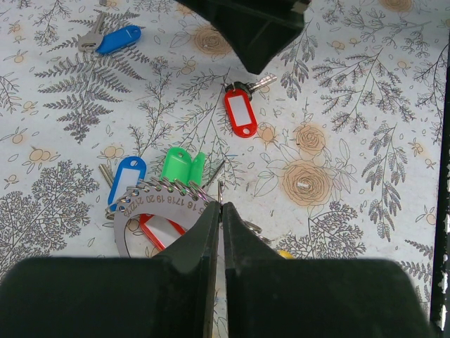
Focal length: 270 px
**Question:** To centre the blue-tagged key at (116, 40) in the shot, which way should the camera pan, left or right?
**Answer:** Left.

**Question:** To shove the blue-tagged key at (116, 40) toward the middle of the image, which side of it do you press on, left or right?
**Answer:** Left.

**Question:** With y measured upward from the image's bottom edge, is the y of the blue tag at (131, 169) greater than the y of the blue-tagged key at (116, 40)?
**Answer:** No.

